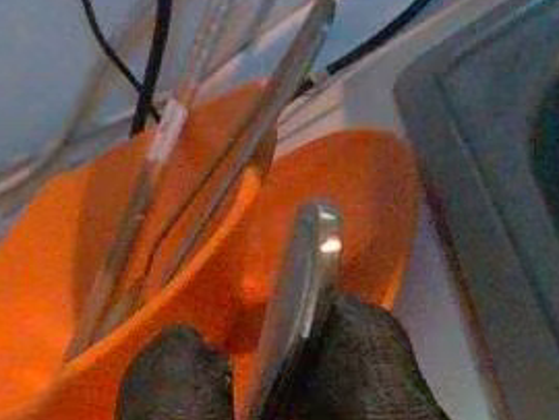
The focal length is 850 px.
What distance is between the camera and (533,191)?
10.81 inches

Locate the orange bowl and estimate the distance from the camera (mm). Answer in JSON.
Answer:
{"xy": [50, 325], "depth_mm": 340}

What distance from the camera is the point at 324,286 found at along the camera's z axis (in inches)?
3.47

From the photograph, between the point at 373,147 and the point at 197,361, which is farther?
the point at 373,147

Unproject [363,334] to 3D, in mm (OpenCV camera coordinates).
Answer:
(8, 13, 85)

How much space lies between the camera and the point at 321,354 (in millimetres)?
88

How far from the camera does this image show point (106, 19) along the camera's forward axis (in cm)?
42.1

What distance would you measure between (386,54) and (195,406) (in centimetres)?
36.1

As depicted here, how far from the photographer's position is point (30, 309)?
34.5 centimetres

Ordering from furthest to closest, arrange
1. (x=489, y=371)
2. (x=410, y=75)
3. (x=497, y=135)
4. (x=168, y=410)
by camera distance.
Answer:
(x=410, y=75) → (x=497, y=135) → (x=489, y=371) → (x=168, y=410)

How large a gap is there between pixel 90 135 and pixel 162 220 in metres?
0.147

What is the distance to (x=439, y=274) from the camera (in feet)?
0.861

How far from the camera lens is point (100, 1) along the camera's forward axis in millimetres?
417

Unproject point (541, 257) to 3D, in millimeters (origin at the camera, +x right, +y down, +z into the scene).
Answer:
(75, 15, 246)

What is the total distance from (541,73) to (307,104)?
0.440 feet

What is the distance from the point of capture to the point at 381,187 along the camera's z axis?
0.304 metres

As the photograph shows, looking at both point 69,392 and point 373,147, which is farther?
point 373,147

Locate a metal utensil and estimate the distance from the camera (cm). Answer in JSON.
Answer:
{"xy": [290, 305], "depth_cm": 9.0}

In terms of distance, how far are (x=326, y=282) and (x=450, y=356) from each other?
150 mm
